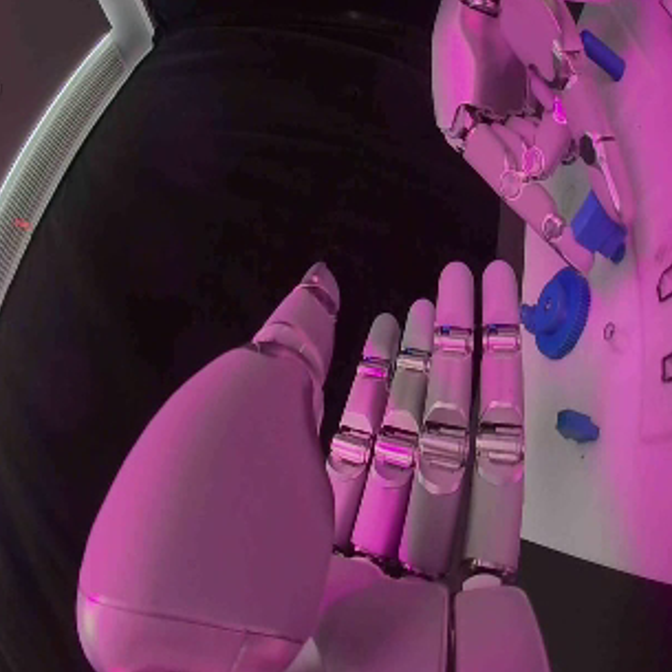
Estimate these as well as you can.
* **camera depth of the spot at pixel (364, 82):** 75 centimetres
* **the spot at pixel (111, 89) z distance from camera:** 88 centimetres
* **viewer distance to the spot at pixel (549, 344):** 21 centimetres
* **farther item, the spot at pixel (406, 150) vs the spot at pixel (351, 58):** the spot at pixel (351, 58)
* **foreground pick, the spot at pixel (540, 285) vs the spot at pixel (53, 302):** the spot at pixel (540, 285)
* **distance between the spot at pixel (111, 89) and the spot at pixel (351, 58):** 98 centimetres
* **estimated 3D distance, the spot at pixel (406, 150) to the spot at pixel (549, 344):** 59 centimetres
